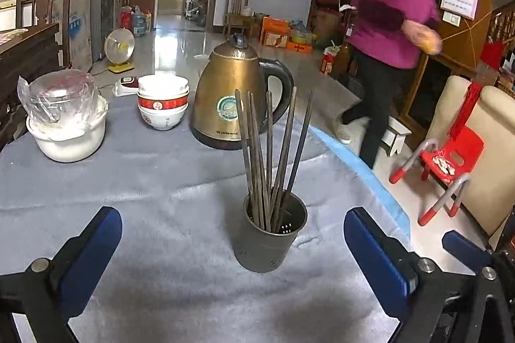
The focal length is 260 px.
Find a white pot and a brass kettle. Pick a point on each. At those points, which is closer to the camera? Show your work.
White pot: at (70, 150), depth ≈ 43.0 cm
Brass kettle: at (235, 67), depth ≈ 49.5 cm
Comparison: 43.0 < 49.5
Answer: white pot
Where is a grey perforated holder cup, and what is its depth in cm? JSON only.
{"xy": [258, 250], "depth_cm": 30.1}
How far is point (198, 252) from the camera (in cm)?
34.8
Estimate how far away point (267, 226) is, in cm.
32.2
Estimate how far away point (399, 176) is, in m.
1.435
